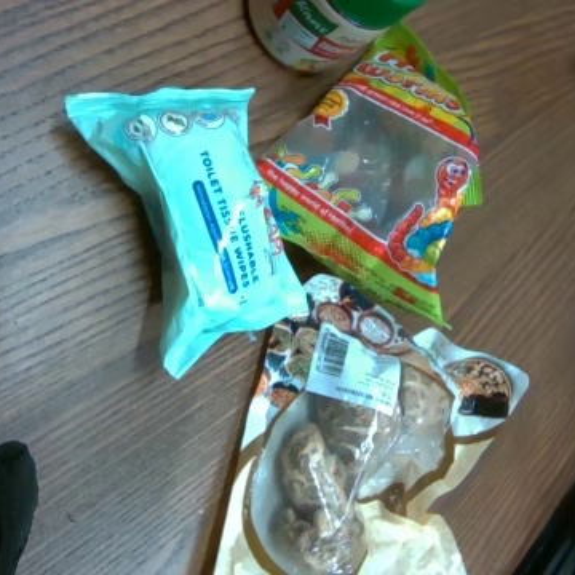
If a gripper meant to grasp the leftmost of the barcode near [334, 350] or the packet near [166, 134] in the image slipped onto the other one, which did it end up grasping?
The barcode
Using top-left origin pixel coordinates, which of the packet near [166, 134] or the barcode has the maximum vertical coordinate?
The barcode
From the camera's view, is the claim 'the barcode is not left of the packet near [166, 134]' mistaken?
No
